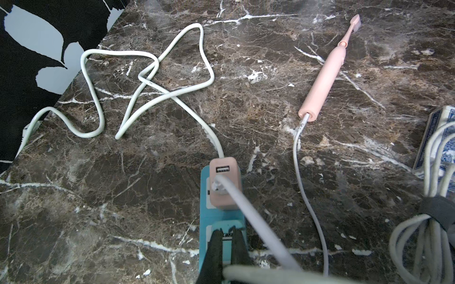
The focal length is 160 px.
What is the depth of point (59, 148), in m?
0.28
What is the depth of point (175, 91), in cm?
27.8
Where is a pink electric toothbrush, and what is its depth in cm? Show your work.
Pixel: (325, 81)
Edge pixels: (324, 63), (339, 71)
Size in pixels = sqrt((339 - 324)^2 + (71 - 63)^2) = 17 px
True size ≈ 2.5 cm
Depth = focal length * true size / size in pixels = 160 * 2.5 / 17 = 23.5 cm
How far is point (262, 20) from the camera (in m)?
0.34
